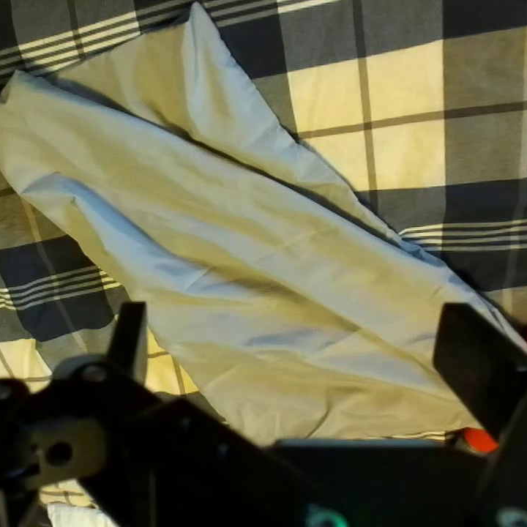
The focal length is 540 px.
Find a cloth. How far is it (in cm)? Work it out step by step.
Pixel: (214, 214)
Edges: (71, 67), (425, 431)
Size in the image = sqrt((425 - 71)^2 + (431 - 67)^2) = 508 px
Real size ≈ 69.0 cm
Depth = focal length * real size / size in the image = 540 * 69.0 / 508 = 73.3 cm
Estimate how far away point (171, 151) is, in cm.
64.6
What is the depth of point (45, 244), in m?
0.779
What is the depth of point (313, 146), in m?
0.631
